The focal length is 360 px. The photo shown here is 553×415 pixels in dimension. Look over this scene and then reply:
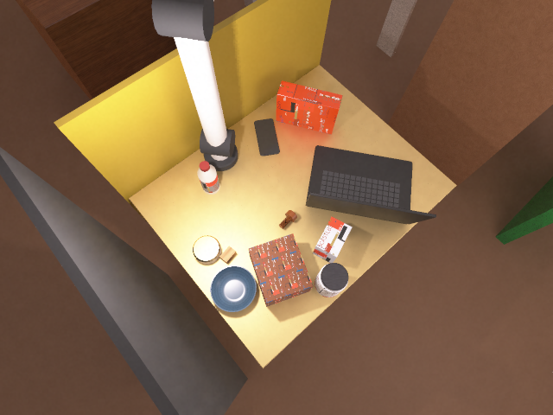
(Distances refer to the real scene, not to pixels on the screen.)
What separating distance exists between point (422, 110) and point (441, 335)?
1.26m

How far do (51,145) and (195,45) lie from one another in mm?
2044

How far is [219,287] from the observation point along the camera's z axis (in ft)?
3.60

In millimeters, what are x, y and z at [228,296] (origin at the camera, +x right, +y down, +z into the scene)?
(-144, 266, 1092)

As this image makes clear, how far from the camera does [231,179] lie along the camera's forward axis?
4.062 ft

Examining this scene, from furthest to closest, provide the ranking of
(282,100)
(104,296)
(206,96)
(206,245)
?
(282,100) → (206,245) → (206,96) → (104,296)

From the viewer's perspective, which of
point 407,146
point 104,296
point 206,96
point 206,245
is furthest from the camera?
point 407,146

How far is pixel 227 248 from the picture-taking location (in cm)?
112.2

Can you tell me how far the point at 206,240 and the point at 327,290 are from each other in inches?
15.71

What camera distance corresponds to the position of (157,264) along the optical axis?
6.810 ft

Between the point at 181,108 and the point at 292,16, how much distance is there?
43.8cm

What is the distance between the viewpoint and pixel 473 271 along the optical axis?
2103 millimetres

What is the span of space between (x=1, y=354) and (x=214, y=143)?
1743 mm

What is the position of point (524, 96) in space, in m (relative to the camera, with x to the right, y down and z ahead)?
(1.076, -0.483, 1.580)

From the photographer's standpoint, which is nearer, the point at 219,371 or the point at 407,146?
the point at 219,371

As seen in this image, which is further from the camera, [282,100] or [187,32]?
[282,100]

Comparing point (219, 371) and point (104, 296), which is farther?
point (219, 371)

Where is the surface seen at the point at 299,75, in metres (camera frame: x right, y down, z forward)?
(0.088, -0.508, 1.403)

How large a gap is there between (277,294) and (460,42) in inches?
56.89

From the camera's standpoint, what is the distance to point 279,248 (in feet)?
3.46

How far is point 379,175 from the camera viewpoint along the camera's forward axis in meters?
1.24

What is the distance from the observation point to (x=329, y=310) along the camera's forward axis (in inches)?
78.91

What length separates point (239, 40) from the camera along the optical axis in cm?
102.2
